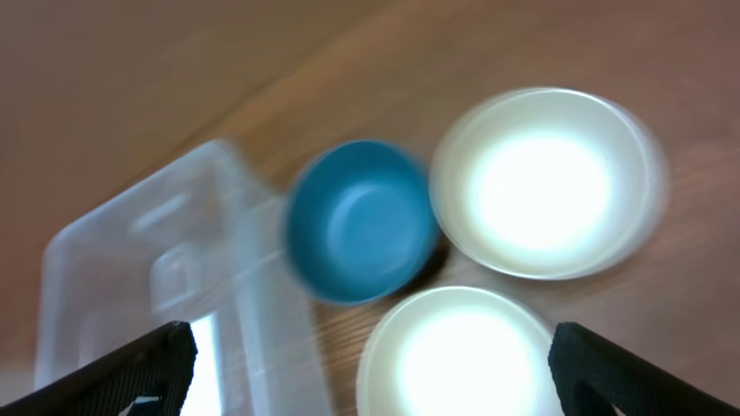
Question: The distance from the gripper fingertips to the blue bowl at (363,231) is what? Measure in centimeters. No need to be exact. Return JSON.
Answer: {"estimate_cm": 33}

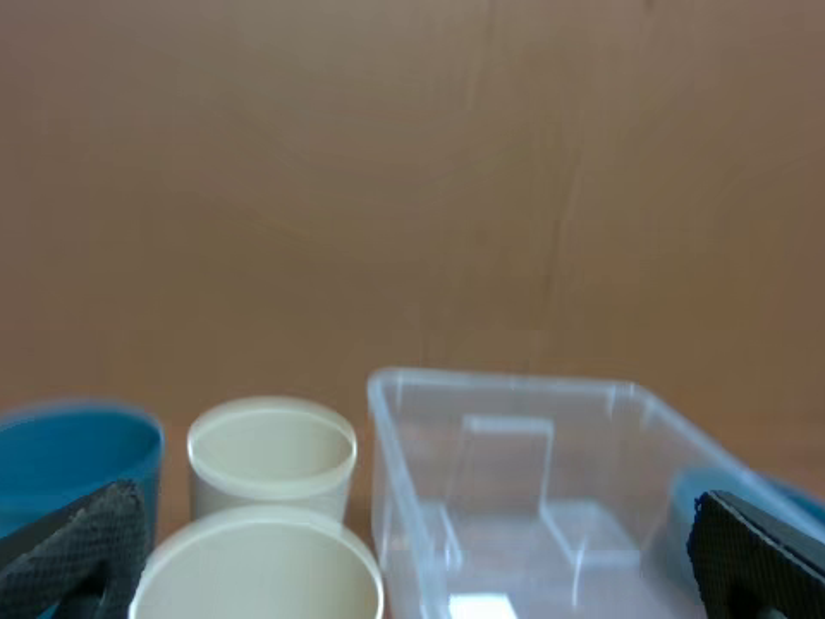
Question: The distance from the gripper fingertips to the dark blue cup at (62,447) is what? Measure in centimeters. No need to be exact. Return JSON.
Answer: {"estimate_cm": 30}

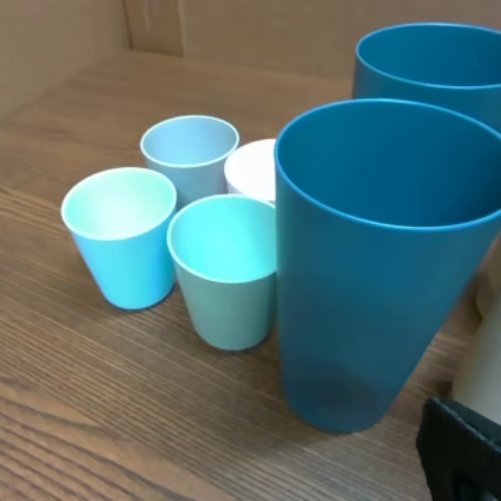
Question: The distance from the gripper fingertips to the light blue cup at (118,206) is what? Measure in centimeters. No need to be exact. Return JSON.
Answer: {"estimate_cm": 26}

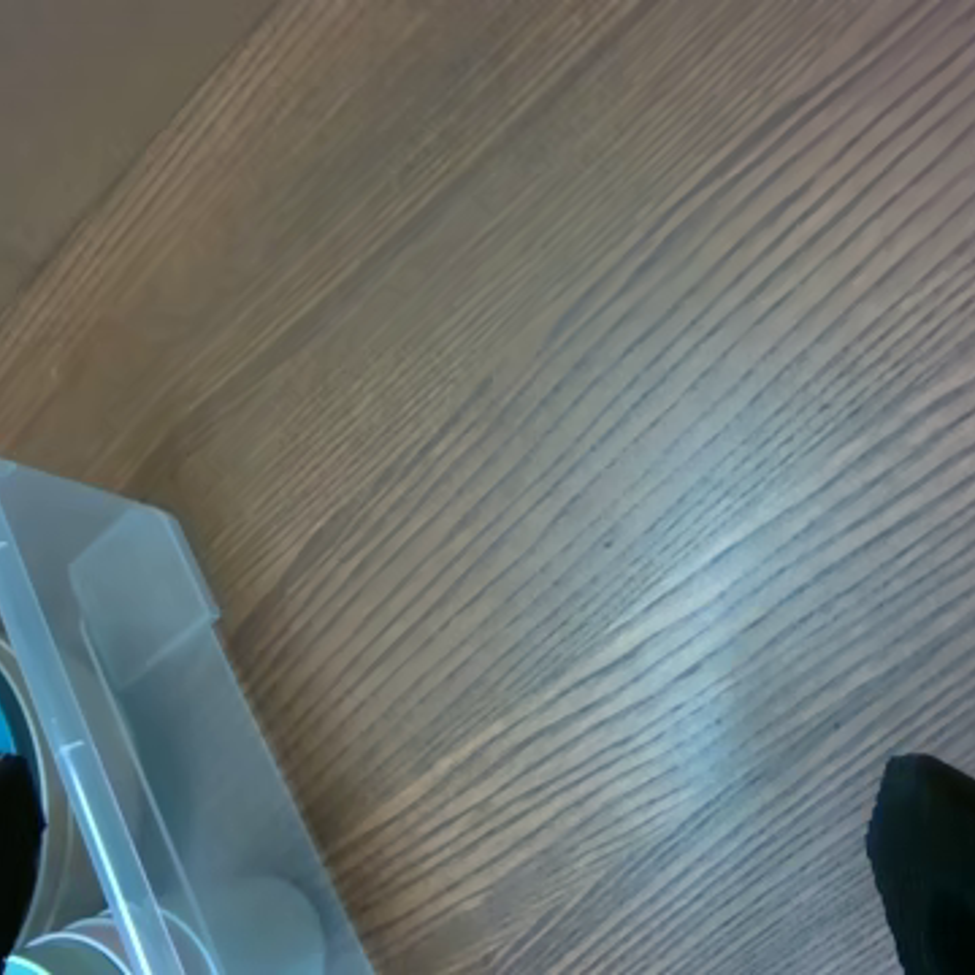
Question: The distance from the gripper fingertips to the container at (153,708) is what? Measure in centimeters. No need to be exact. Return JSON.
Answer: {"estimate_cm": 38}

